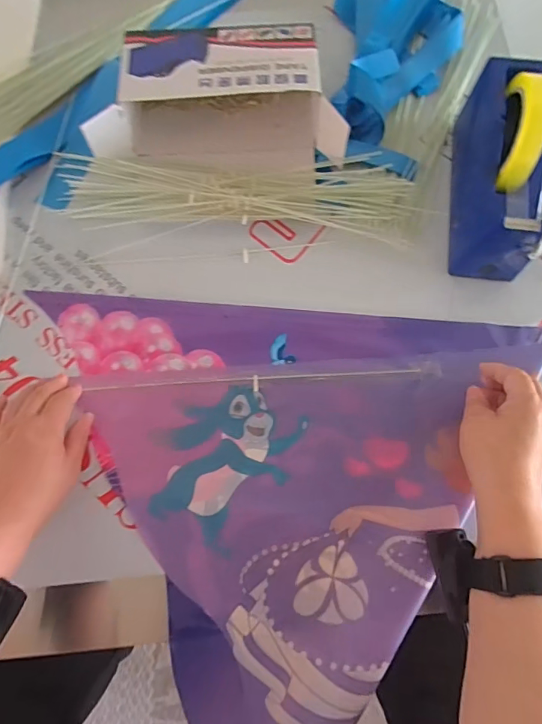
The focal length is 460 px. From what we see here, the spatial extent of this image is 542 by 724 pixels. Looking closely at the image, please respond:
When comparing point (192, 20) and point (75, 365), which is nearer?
point (75, 365)

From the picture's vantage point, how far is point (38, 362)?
49.0cm

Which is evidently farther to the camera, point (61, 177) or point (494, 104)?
point (61, 177)

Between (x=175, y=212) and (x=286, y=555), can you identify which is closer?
(x=286, y=555)

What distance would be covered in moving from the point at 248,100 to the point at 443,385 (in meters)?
0.409

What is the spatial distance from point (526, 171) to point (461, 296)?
13.1cm

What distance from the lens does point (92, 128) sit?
483 mm

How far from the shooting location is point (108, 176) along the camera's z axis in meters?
0.527

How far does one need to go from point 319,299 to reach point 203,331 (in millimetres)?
132

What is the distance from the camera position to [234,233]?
1.693 feet

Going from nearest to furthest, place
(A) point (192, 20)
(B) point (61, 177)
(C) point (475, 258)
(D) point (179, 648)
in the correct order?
(D) point (179, 648)
(C) point (475, 258)
(B) point (61, 177)
(A) point (192, 20)

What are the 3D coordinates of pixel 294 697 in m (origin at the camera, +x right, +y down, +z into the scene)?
(0.020, 0.288, 0.395)

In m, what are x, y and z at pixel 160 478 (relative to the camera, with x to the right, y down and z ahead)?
(-0.109, 0.114, 0.452)

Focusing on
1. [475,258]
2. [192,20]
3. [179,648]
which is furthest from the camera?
[192,20]

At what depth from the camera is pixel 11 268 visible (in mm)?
509

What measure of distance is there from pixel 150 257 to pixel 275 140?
0.203 metres

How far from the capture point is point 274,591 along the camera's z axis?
427 millimetres

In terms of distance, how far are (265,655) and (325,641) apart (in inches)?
2.16

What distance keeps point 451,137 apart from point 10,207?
521mm

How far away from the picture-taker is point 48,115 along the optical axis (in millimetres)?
557

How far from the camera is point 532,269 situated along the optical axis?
50.4 cm

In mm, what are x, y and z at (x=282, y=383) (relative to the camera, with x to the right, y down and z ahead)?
(12, 23, 478)

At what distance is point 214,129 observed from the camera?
1.833 ft
